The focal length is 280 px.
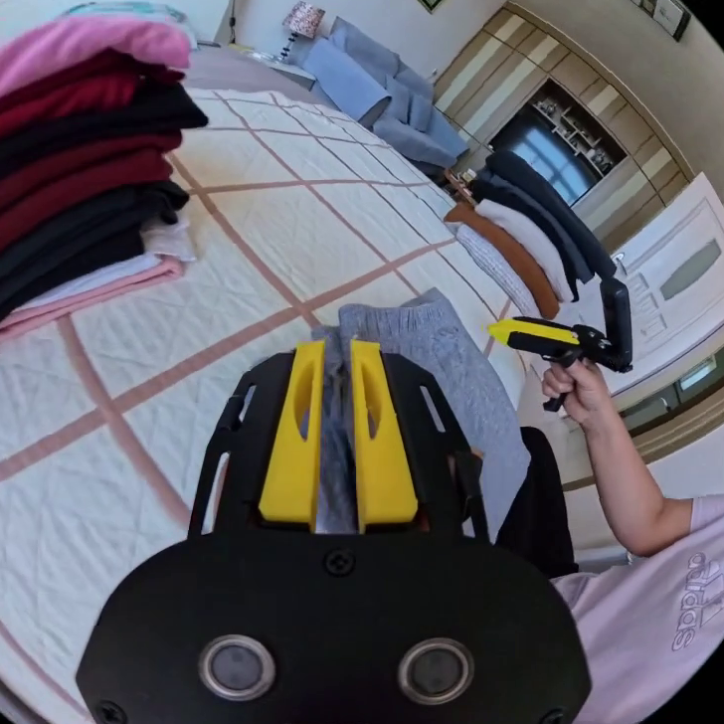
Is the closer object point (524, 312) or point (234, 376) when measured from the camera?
point (234, 376)

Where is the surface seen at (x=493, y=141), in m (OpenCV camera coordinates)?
(1.760, -2.716, 2.647)

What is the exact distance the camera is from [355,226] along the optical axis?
1.323ft

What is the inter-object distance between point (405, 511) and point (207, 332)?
7.97 inches

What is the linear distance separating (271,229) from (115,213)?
19.6 cm

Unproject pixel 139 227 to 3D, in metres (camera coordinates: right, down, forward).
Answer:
(-0.162, -0.100, 0.148)

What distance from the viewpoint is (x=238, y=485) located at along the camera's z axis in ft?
0.21

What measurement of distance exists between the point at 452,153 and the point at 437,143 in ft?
0.94

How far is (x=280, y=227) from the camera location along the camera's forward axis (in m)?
0.31

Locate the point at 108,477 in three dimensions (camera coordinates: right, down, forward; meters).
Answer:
(-0.155, 0.076, 0.119)

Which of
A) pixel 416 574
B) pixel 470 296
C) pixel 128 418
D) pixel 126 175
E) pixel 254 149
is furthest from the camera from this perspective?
pixel 470 296

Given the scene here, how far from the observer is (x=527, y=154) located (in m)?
2.52

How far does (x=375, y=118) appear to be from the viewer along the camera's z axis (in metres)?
1.49

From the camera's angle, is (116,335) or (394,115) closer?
(116,335)

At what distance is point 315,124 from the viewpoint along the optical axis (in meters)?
0.59

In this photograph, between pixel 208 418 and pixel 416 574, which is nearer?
pixel 416 574

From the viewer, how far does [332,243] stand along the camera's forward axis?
34.9 centimetres

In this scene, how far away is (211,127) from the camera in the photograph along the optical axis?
342 millimetres

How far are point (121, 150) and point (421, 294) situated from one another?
381 millimetres

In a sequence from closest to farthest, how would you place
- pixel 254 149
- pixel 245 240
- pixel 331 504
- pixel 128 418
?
pixel 128 418, pixel 331 504, pixel 245 240, pixel 254 149

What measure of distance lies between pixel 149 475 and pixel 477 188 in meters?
0.76

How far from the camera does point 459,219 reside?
0.62 m

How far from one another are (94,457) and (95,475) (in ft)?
0.04
